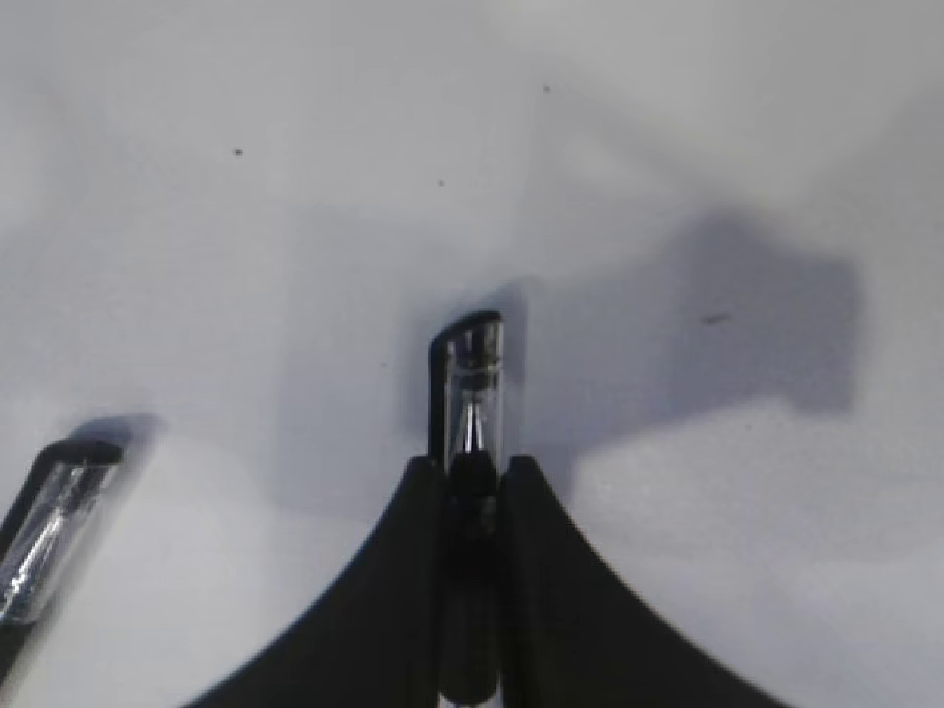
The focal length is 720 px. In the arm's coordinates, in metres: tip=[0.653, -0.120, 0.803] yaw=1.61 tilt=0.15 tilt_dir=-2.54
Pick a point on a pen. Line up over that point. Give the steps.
Pen: at (475, 400)
Going straight down, the gripper lands at: (469, 462)
Offset right in the picture ≈ 0.002 m
Offset up in the picture ≈ 0.014 m
Picture right, in the arm's axes = (cos(yaw), sin(yaw)) = (cos(1.61), sin(1.61)) = (-0.039, 0.999)
Picture up, in the arm's axes = (-sin(yaw), cos(yaw)) = (-0.999, -0.039)
Move = offset right × picture right + offset up × picture up = 0.002 × (-0.039, 0.999) + 0.014 × (-0.999, -0.039) = (-0.014, 0.001) m
Goal = tip + move = (0.653, -0.120) + (-0.014, 0.001) = (0.639, -0.119) m
Distance to move = √((-0.014)² + 0.001²) = 0.014 m
Lined up before moving (within 0.02 m)? 0.014 < 0.02, so yes
